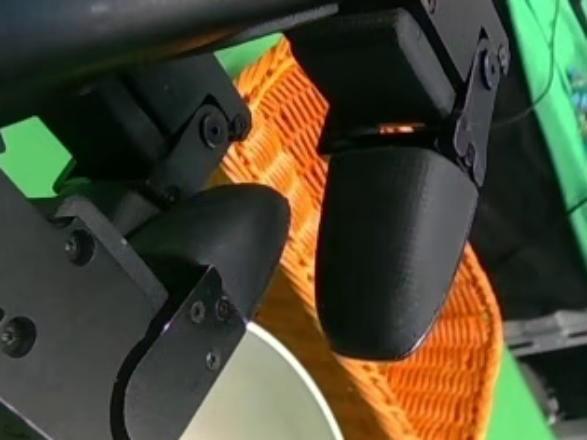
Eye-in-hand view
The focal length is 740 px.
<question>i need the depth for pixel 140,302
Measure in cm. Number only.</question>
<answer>10.1</answer>
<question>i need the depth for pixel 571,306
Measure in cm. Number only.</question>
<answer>114.9</answer>
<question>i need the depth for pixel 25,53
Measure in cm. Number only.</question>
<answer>6.4</answer>
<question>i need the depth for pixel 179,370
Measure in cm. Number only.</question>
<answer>10.5</answer>
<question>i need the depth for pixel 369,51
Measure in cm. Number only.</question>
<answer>11.4</answer>
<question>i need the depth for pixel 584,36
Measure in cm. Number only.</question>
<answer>120.6</answer>
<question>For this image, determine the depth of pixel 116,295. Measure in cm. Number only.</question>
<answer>9.7</answer>
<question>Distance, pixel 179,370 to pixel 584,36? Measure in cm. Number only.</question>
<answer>126.4</answer>
